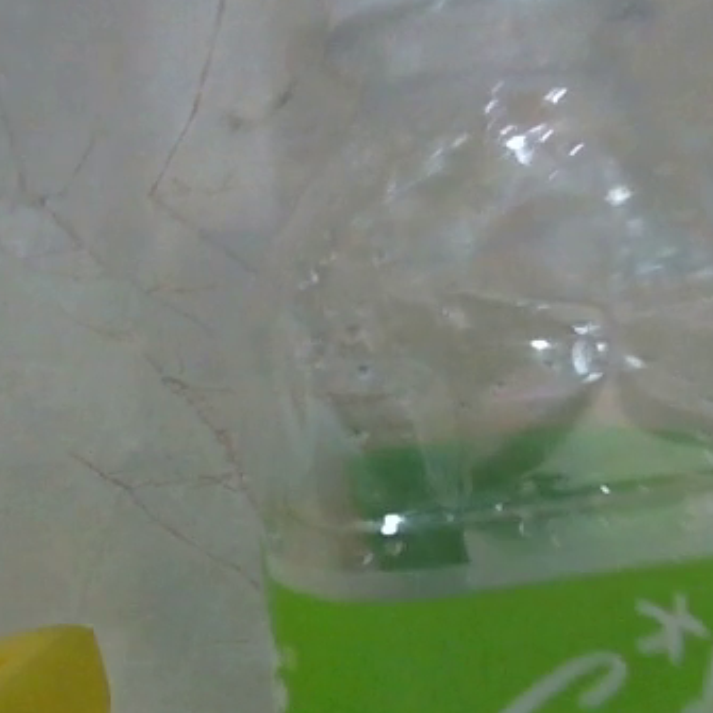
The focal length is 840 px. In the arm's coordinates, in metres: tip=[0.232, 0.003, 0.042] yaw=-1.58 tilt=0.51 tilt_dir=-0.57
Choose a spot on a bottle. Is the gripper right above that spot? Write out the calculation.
Bottle: at (565, 569)
Spot straight below the gripper: (459, 670)
Error right in the image ~ -0.002 m
Error up in the image ~ 0.020 m
Image right, in the arm's axes = (cos(yaw), sin(yaw)) = (cos(-1.58), sin(-1.58)) = (-0.009, -1.000)
Image up, in the arm's axes = (-sin(yaw), cos(yaw)) = (1.000, -0.009)
Move = error right * image right + error up * image up = -0.002 * (-0.009, -1.000) + 0.020 * (1.000, -0.009) = (0.020, 0.002) m
Goal = tip + move = (0.232, 0.003) + (0.020, 0.002) = (0.252, 0.005) m
Length of the move = sqrt(0.020**2 + 0.002**2) = 0.02010 m
Lined up (within 0.02 m)? 0.02010 >= 0.02, so no
